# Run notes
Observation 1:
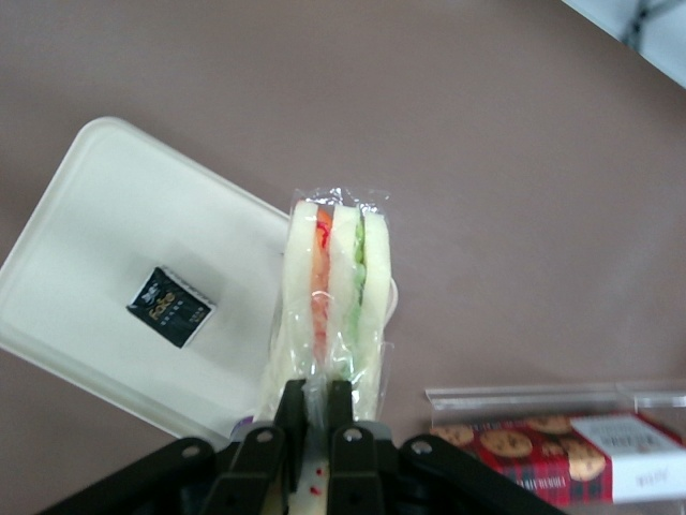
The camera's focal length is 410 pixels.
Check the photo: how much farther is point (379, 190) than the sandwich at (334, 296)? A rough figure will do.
0.30 metres

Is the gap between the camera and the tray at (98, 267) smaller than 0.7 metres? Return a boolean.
true

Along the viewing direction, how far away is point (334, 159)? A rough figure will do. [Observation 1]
0.46 metres

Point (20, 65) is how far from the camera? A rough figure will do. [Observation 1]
0.44 metres

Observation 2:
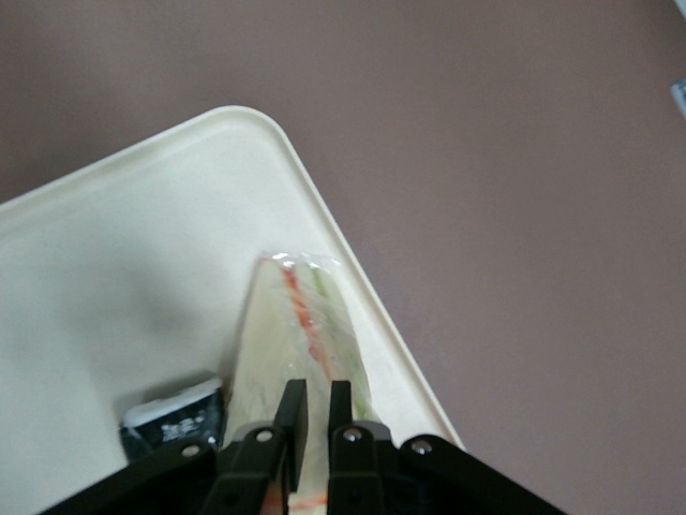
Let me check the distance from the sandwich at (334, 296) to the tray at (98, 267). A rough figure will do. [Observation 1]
0.39 metres

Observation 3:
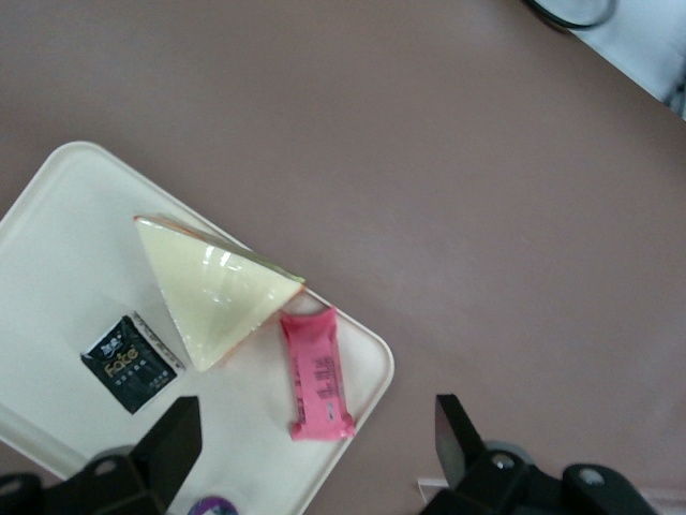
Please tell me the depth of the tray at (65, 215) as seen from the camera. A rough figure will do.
0.39 metres

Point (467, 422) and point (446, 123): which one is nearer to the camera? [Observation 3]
point (467, 422)

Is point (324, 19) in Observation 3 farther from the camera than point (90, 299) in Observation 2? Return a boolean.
true

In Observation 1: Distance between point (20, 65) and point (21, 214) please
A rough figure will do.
0.16 metres

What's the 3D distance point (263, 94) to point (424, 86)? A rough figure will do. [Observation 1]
0.18 metres

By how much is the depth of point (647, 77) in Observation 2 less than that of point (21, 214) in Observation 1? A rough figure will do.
0.08 metres

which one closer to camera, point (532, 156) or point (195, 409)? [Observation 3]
point (195, 409)

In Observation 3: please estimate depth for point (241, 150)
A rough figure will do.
0.40 metres

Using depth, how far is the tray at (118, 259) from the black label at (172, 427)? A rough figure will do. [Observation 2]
0.10 metres

